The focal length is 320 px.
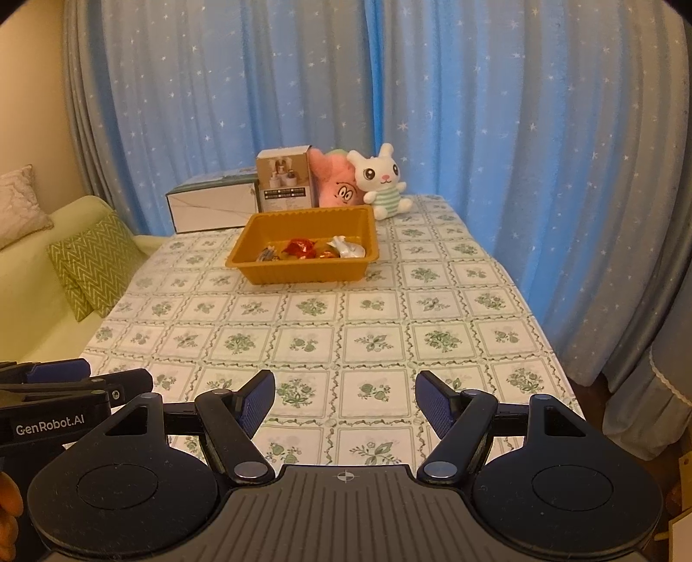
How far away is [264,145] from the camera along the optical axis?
1075 millimetres

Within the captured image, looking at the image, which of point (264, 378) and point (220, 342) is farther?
point (220, 342)

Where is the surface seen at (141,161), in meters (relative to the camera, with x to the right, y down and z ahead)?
(-0.951, -0.641, 1.197)

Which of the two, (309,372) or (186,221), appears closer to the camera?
(309,372)

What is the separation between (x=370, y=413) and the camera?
0.365 metres

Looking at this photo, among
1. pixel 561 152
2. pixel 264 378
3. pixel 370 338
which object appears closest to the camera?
pixel 264 378

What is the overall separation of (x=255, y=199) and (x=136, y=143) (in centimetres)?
93.8

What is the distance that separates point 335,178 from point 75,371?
0.733m

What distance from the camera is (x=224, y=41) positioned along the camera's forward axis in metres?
0.801

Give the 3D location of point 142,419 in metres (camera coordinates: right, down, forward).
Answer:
(-0.057, 0.034, 0.073)

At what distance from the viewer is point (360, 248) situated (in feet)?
2.004

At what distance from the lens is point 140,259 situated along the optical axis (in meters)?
1.290

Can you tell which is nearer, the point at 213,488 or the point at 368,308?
the point at 213,488

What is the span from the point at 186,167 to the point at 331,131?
655mm

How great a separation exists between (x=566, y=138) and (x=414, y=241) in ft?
2.104

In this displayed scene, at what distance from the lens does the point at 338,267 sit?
562 millimetres

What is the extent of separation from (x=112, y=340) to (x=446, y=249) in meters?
0.697

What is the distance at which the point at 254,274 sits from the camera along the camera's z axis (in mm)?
576

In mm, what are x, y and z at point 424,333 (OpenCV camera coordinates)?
(117, 51, 470)

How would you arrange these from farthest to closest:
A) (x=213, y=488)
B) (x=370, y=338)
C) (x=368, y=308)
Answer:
(x=368, y=308) → (x=370, y=338) → (x=213, y=488)

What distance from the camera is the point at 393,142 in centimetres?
87.9

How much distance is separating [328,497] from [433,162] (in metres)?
1.002

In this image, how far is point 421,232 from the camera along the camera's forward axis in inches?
28.77
